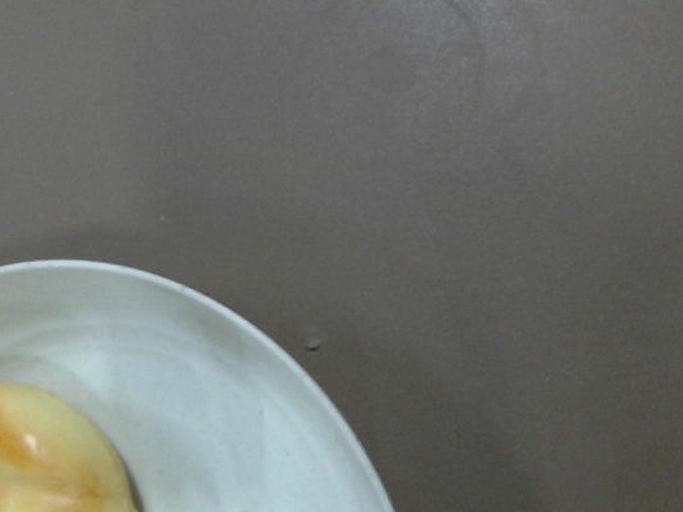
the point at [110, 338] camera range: 17.7 cm
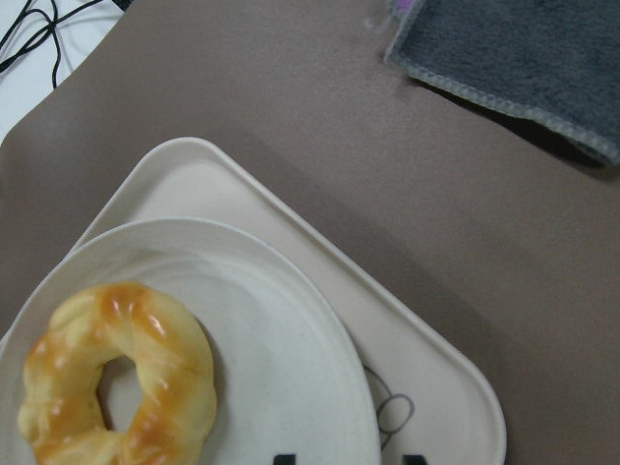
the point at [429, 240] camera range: 20.2 cm
